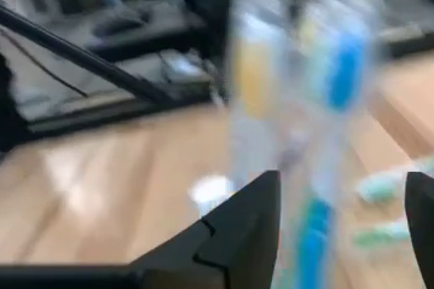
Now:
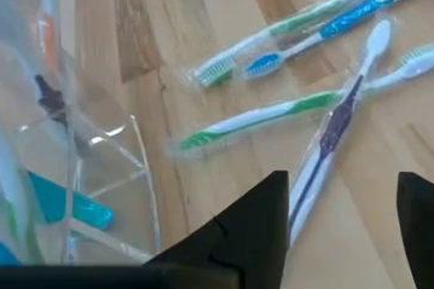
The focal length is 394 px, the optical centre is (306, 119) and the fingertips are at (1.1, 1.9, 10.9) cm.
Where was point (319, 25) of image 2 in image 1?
out of view
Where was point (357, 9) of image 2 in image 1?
out of view
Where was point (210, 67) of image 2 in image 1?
[368, 186]
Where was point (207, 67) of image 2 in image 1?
[364, 185]
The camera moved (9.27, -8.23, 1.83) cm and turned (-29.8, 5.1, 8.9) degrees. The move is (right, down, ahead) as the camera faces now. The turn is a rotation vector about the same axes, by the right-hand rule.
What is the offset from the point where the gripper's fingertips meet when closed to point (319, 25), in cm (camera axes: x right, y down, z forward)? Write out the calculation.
In image 1: out of view, so can't triangulate
Estimated depth ~ 30.4 cm
Right of the camera = (x - centre x) * depth / focal length = (319 - 306) * 30.4 / 394 = 1.0 cm
Down from the camera = (y - centre y) * depth / focal length = (25 - 119) * 30.4 / 394 = -7.3 cm
From the fingertips = (right, down, depth) - fingertips = (1.0, -7.3, 30.4) - (1.1, 1.9, 10.9) = (-0.1, -9.2, 19.5) cm
Would the fingertips close on that exact spot? no
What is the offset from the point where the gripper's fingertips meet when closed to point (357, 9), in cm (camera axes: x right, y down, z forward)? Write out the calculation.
In image 1: out of view, so can't triangulate
Estimated depth ~ 29.8 cm
Right of the camera = (x - centre x) * depth / focal length = (357 - 306) * 29.8 / 394 = 3.9 cm
Down from the camera = (y - centre y) * depth / focal length = (9 - 119) * 29.8 / 394 = -8.3 cm
From the fingertips = (right, down, depth) - fingertips = (3.9, -8.3, 29.8) - (1.1, 1.9, 10.9) = (2.8, -10.2, 18.9) cm
Would the fingertips close on that exact spot? no
